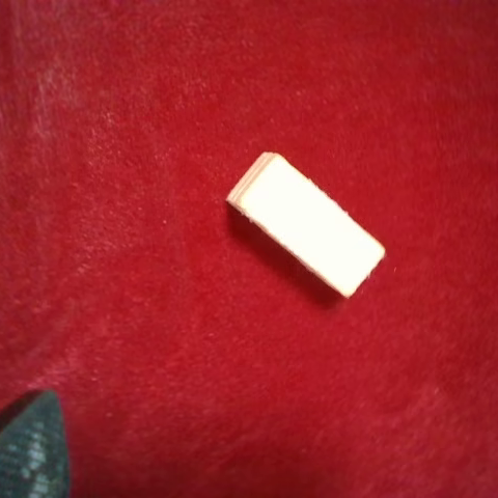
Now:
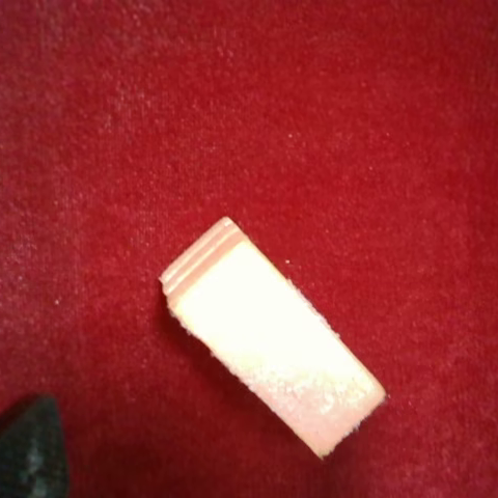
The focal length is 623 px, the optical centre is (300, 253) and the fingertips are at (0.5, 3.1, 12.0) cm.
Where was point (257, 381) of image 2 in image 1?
[298, 247]
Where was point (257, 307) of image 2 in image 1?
[291, 197]
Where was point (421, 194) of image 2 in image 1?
[395, 122]
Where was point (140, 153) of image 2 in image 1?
[203, 118]
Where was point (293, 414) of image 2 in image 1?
[323, 267]
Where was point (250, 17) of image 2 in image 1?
[260, 18]
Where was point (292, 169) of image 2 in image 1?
[302, 116]
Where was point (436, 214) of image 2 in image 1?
[407, 134]
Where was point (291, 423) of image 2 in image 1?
[323, 274]
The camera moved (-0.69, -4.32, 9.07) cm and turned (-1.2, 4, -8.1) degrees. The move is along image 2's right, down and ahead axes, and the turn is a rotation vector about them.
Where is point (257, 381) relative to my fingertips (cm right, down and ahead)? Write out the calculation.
In image 1: (298, 247)
Lens distortion: small
Corrected for the turn = (298, 247) rotated by (1.2, -4, 8.1) degrees = (256, 231)
Parallax in y = 231 - 381 = -150 px
Pixels from centre = 231 - 253 = -22 px
Depth = (focal length · move down - pixels from centre · move ahead) / parallax = (623 · (-4.32) - (-22) · 9.07) / (-150) = (-2691.36 - (-199.54)) / (-150) = -2491.82 / (-150) = 16.6 cm
Right of the camera = (x - centre x) · depth / focal length = (257 - 300) · 16.6 / 623 = -1.1 cm
Down from the camera = (y - centre y) · depth / focal length = (381 - 253) · 16.6 / 623 = 3.4 cm
From the fingertips = (right, down, depth) - fingertips = (-1.1, 3.4, 16.6) - (0.5, 3.1, 12.0) = (-1.6, 0.3, 4.6) cm
Between the fingers? no
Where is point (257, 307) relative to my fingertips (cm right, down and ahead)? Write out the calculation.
In image 1: (291, 197)
Lens distortion: small
Corrected for the turn = (291, 197) rotated by (1.2, -4, 8.1) degrees = (256, 180)
Parallax in y = 180 - 307 = -127 px
Pixels from centre = 180 - 253 = -73 px
Depth = (focal length · move down - pixels from centre · move ahead) / parallax = (623 · (-4.32) - (-73) · 9.07) / (-127) = (-2691.36 - (-662.11)) / (-127) = -2029.25 / (-127) = 16.0 cm
Right of the camera = (x - centre x) · depth / focal length = (257 - 300) · 16.0 / 623 = -1.1 cm
Down from the camera = (y - centre y) · depth / focal length = (307 - 253) · 16.0 / 623 = 1.4 cm
From the fingertips = (right, down, depth) - fingertips = (-1.1, 1.4, 16.0) - (0.5, 3.1, 12.0) = (-1.6, -1.7, 4.0) cm
Between the fingers? no
